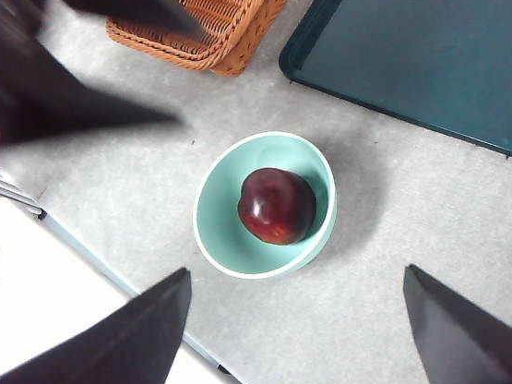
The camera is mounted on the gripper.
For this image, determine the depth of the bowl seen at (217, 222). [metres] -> 0.352
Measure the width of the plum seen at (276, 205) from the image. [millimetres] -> 63
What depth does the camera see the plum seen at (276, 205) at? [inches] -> 12.4
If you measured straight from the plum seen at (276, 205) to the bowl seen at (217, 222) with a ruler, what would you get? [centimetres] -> 6.7
